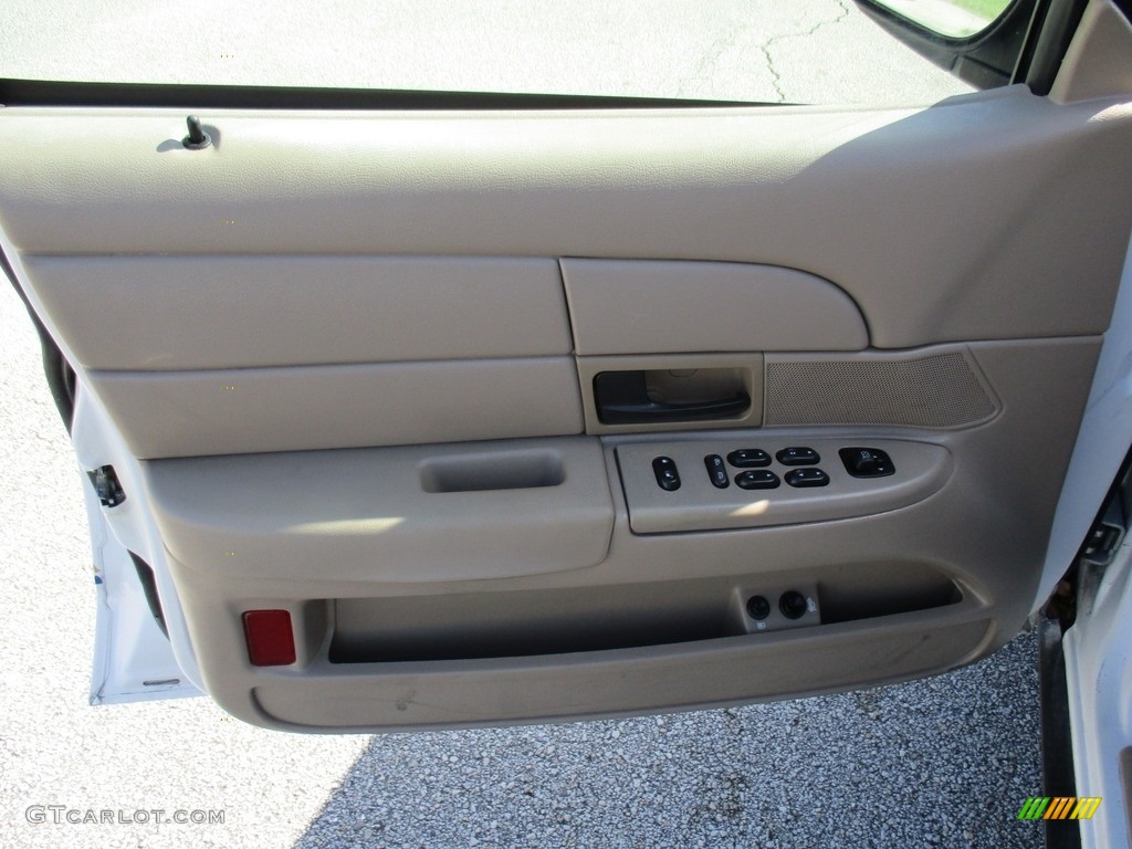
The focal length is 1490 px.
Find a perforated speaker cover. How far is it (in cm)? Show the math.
Location: (877, 392)
Opposite edges: (767, 390), (994, 402)
Size in the image = √((994 - 767)² + (402 - 390)²) = 227 px
Physical size ≈ 21.3 cm
Depth = focal length · physical size / size in the image = 1490 · 21.3 / 227 = 139.8 cm
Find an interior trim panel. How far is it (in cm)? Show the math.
Location: (299, 311)
Opposite edges: (45, 305), (562, 311)
Size in the image = √((562 - 45)² + (311 - 305)²) = 517 px
Physical size ≈ 44.9 cm
Depth = focal length · physical size / size in the image = 1490 · 44.9 / 517 = 129.4 cm
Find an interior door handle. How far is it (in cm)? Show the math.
Location: (648, 411)
Opposite edges: (595, 396), (746, 411)
Size in the image = √((746 - 595)² + (411 - 396)²) = 152 px
Physical size ≈ 14.5 cm
Depth = focal length · physical size / size in the image = 1490 · 14.5 / 152 = 142.1 cm
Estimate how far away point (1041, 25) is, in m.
1.30
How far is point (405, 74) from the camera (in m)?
1.41
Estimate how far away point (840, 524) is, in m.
1.40
